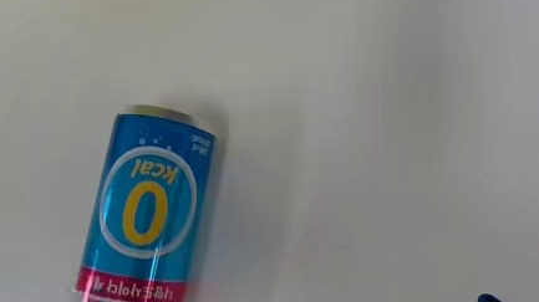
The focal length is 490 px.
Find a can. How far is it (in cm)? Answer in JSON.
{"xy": [141, 244], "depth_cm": 22.3}
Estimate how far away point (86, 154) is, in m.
0.295
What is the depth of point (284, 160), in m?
0.264
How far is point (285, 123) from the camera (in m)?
0.267
